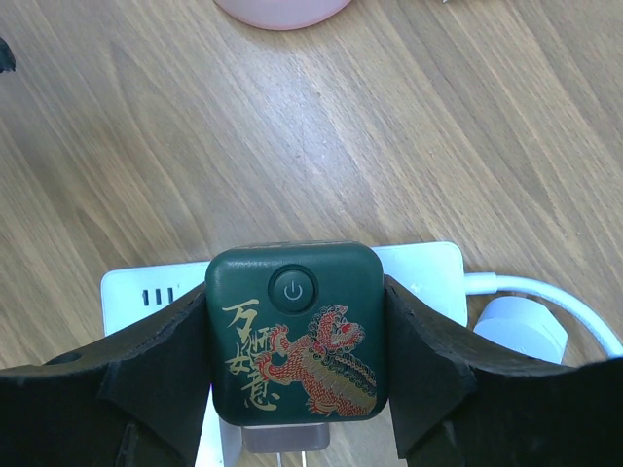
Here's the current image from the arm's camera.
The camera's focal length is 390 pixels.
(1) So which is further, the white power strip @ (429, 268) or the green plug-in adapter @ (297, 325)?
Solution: The white power strip.
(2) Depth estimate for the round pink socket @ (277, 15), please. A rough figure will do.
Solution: 0.19 m.
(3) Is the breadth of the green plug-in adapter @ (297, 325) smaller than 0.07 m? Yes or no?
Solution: Yes.
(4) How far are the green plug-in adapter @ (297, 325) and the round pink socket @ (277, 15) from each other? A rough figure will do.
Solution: 0.16 m.
